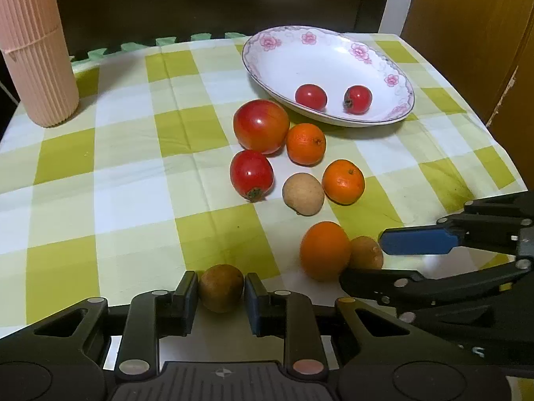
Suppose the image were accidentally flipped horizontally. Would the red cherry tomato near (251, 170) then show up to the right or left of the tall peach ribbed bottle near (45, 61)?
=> left
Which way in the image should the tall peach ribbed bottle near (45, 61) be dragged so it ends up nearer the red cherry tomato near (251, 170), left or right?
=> right
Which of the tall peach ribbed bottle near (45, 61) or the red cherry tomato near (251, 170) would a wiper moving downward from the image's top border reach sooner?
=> the tall peach ribbed bottle
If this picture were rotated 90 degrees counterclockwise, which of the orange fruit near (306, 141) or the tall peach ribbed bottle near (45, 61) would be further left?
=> the tall peach ribbed bottle
